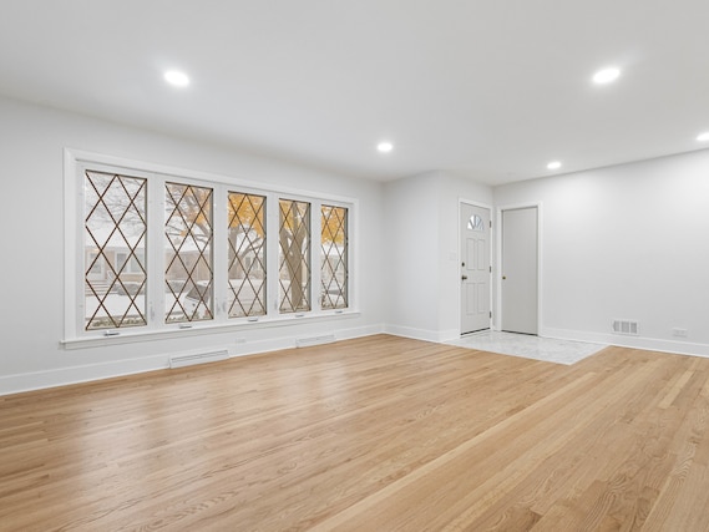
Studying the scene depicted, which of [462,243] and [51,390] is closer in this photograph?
[51,390]

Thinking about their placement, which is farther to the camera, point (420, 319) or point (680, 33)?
point (420, 319)

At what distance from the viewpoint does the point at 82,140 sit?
11.4ft

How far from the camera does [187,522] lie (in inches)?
59.2

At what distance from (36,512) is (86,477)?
260 mm

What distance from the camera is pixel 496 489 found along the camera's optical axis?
1.73 meters

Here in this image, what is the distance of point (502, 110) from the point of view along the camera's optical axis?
334 cm

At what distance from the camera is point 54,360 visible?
10.8 ft

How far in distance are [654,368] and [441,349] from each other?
2190mm

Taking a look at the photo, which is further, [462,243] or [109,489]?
[462,243]

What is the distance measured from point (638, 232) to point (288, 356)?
15.4 ft

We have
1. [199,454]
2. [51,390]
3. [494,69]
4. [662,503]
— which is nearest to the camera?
[662,503]

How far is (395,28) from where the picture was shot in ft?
7.24

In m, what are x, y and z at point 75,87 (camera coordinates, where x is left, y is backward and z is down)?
(2.17, -2.94, -1.39)

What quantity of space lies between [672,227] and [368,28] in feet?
14.9

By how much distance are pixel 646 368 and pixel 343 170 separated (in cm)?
425

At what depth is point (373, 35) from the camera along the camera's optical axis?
227 centimetres

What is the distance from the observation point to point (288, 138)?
4.07 meters

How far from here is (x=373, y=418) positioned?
2.58 metres

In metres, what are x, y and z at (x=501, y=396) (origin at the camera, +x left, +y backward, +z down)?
(-1.18, -3.01, 1.05)

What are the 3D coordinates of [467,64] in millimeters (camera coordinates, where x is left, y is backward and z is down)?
(-780, -2588, -1389)

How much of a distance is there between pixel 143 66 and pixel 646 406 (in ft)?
14.4

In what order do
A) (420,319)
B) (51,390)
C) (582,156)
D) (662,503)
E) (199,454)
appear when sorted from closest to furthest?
(662,503) → (199,454) → (51,390) → (582,156) → (420,319)
